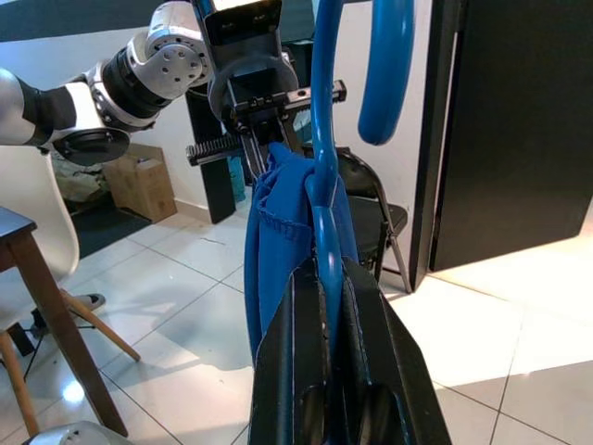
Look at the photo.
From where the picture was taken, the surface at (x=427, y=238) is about 116.9 centimetres away.
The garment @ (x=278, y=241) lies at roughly 12.0 centimetres from the camera.
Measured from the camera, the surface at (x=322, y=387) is 6.2 centimetres away.
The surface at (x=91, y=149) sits 35.2 centimetres from the camera.
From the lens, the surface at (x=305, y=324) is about 7.1 centimetres away.
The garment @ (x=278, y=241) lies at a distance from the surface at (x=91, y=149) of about 30.6 centimetres.
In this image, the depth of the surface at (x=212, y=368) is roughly 110.1 centimetres.
